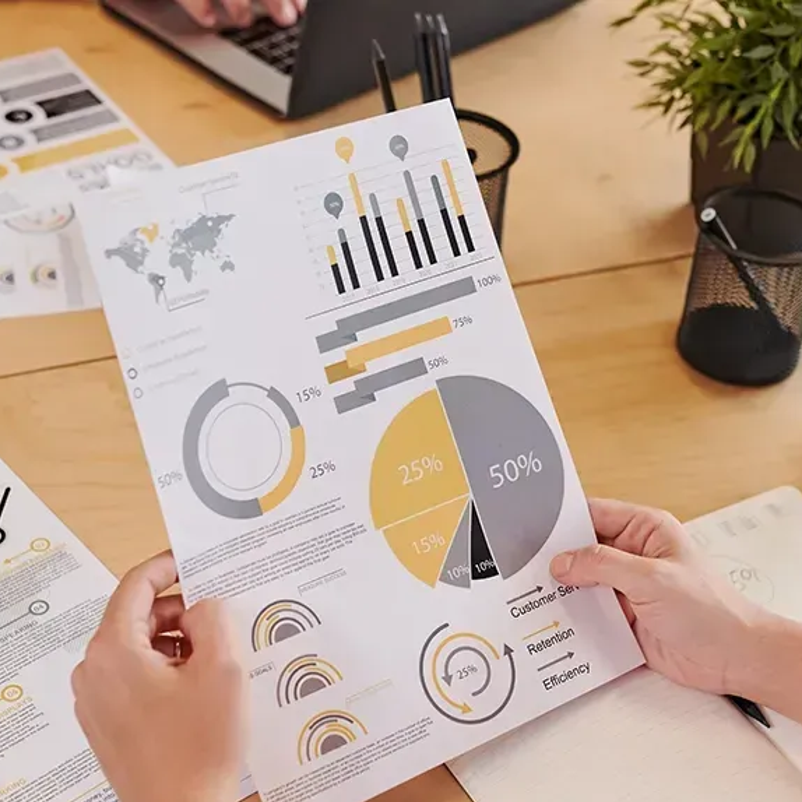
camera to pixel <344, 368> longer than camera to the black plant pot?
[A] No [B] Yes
A

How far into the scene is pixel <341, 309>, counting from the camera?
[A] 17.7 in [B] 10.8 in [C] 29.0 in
C

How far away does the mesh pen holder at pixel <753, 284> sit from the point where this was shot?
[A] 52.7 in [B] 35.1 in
B

